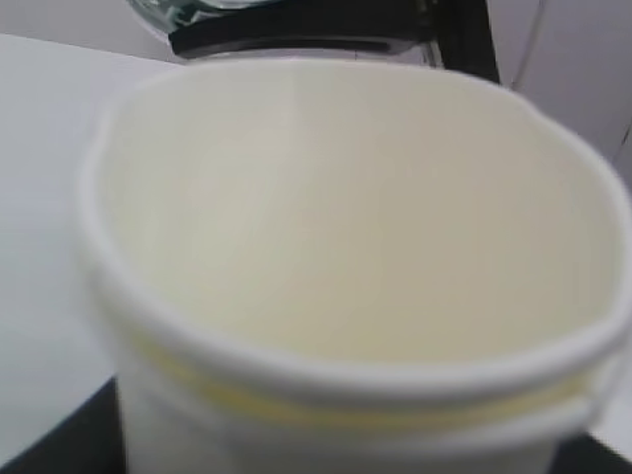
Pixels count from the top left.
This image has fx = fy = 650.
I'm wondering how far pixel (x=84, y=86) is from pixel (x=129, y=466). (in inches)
16.6 in
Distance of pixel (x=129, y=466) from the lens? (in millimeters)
79 mm
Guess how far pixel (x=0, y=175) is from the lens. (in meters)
0.336 m
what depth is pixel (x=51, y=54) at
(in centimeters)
49.6 cm
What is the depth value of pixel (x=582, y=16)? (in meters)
1.647 m
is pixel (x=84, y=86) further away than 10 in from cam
yep
